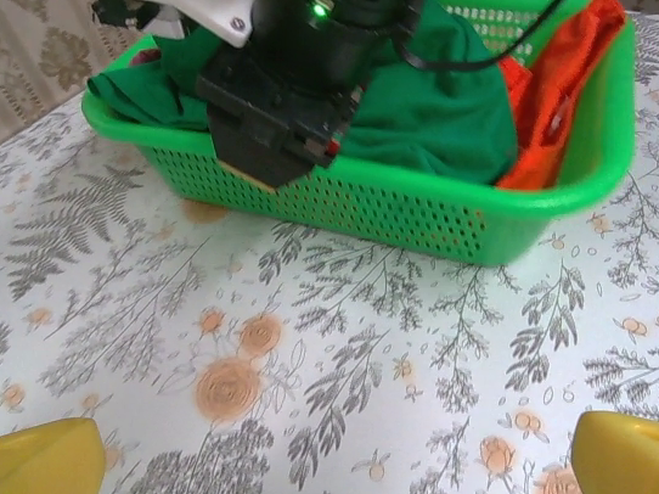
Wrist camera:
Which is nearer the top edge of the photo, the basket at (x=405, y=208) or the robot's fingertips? the basket at (x=405, y=208)
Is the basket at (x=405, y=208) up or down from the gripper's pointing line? down
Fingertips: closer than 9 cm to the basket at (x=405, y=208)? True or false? false
